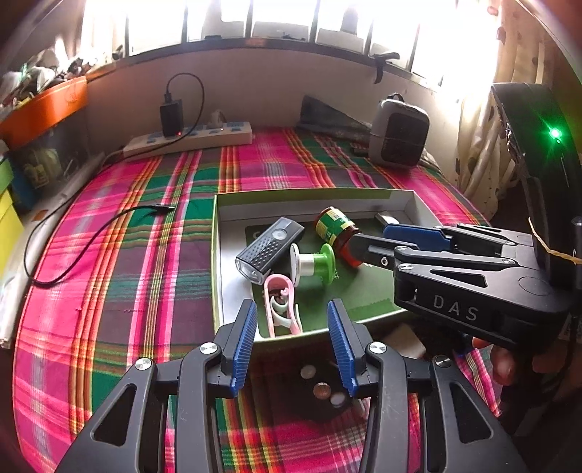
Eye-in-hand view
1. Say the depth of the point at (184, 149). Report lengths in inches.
13.7
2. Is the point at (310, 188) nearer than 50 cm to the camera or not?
Yes
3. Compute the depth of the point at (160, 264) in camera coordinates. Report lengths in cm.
18.3
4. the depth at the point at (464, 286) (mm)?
66
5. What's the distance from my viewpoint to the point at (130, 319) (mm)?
142
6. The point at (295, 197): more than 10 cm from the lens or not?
Yes
